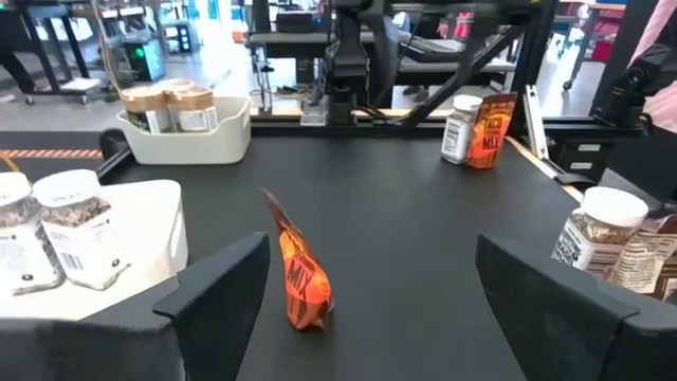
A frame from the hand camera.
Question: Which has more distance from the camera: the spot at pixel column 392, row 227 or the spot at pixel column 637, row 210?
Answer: The spot at pixel column 392, row 227

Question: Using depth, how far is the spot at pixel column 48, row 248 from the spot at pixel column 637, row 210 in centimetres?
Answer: 51.8 centimeters

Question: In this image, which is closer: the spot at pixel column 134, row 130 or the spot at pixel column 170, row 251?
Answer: The spot at pixel column 170, row 251

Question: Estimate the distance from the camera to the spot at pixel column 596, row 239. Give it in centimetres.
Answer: 29.0 centimeters

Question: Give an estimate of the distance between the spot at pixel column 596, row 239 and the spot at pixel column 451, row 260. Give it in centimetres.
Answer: 13.7 centimeters

